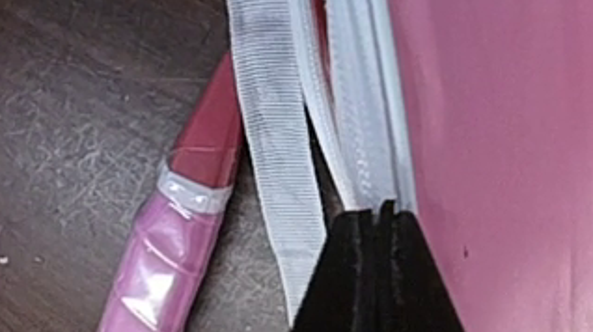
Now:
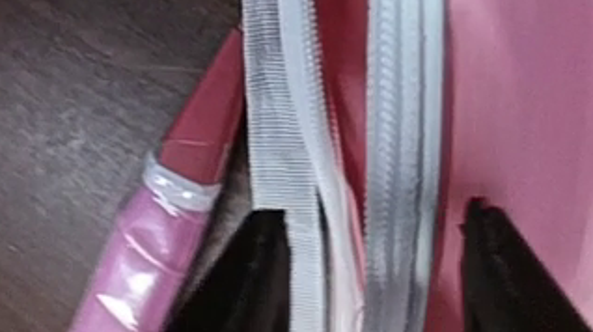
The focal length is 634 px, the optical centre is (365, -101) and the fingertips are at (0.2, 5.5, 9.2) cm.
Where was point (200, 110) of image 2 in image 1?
[207, 119]
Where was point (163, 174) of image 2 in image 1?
[176, 180]
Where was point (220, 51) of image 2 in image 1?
[223, 63]
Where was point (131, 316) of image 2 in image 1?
[152, 316]
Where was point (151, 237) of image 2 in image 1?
[168, 241]
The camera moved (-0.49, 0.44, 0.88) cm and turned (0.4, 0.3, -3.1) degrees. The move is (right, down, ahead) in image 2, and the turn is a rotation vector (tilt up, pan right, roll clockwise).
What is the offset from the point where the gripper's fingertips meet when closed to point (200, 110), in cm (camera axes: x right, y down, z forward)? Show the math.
In image 1: (207, 119)
Lens distortion: too large to triangulate
Depth by eye ≈ 16.5 cm
Right of the camera ≈ -4.6 cm
Down from the camera ≈ 5.9 cm
Offset = (right, down, depth) − fingertips = (-4.6, 5.9, 16.5) − (0.2, 5.5, 9.2) = (-4.8, 0.4, 7.3) cm
Would closing now pinch that exact spot? no
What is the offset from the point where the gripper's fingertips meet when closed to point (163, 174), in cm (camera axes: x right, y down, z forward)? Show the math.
In image 1: (176, 180)
Lens distortion: too large to triangulate
Depth by eye ≈ 15.7 cm
Right of the camera ≈ -5.6 cm
Down from the camera ≈ 7.6 cm
Offset = (right, down, depth) − fingertips = (-5.6, 7.6, 15.7) − (0.2, 5.5, 9.2) = (-5.8, 2.1, 6.5) cm
Would closing now pinch that exact spot? no
